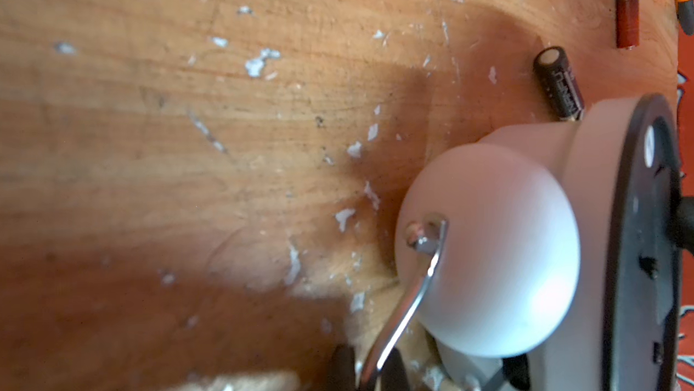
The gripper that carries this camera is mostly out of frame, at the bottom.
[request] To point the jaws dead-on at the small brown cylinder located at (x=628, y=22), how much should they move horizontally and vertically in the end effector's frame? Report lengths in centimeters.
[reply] The sideways and vertical offset from the gripper's axis to the small brown cylinder located at (x=628, y=22) is 19 centimeters to the right and 5 centimeters up.
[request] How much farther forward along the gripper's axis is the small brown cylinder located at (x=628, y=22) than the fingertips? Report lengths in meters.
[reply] About 0.23 meters.
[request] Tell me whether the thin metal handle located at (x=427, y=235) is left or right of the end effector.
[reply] Right.
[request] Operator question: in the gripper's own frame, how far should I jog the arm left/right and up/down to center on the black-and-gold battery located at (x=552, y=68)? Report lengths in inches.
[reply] It's 3 inches to the right and 2 inches up.
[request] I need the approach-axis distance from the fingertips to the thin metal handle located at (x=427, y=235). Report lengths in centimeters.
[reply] About 1 centimeter.
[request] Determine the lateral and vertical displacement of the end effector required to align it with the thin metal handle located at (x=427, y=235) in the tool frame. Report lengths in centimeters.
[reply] In the gripper's own frame, pointing the fingers straight at the thin metal handle located at (x=427, y=235) calls for a shift of 1 centimeter to the right and 3 centimeters up.
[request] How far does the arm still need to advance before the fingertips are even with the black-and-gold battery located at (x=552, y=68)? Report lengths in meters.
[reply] About 0.11 meters.
